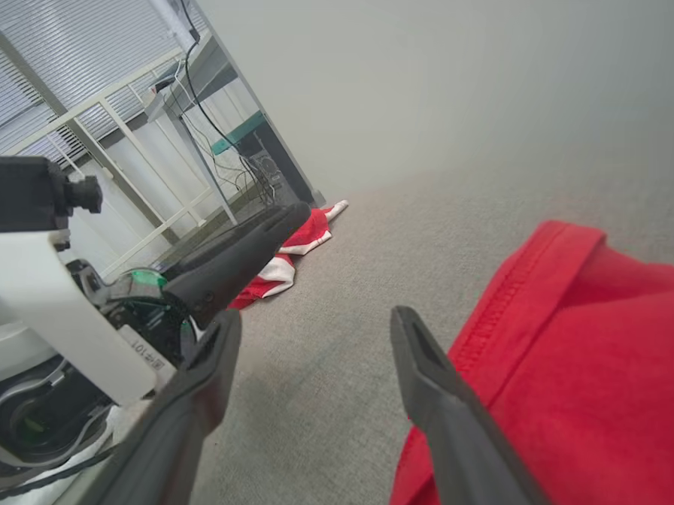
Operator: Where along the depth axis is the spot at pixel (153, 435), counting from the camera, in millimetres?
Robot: ~63 mm.
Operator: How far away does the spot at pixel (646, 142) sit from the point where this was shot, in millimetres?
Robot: ~288 mm.
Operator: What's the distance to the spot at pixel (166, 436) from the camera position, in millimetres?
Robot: ~64 mm.
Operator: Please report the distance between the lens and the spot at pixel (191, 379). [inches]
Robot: ~3.0 in.
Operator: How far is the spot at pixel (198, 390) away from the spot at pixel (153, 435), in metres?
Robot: ~0.013 m.
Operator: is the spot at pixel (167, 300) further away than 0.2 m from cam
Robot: No.
